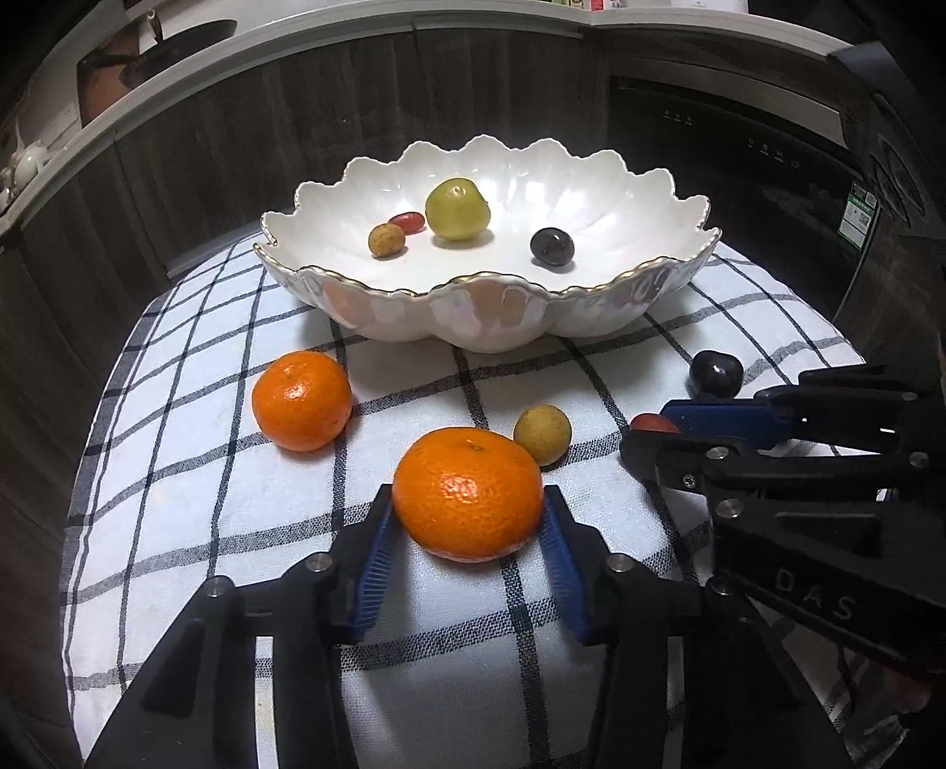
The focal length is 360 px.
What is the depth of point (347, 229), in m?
0.250
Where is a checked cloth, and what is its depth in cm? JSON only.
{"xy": [467, 671], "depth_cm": 8.9}
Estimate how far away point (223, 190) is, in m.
0.472
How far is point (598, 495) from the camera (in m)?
0.126
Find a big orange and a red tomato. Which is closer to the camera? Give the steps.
Big orange: at (467, 490), depth ≈ 9.4 cm
Red tomato: at (412, 222), depth ≈ 26.6 cm
Comparison: 9.4 < 26.6
Closer to the camera: big orange
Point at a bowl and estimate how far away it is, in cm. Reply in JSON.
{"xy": [480, 294], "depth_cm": 10.7}
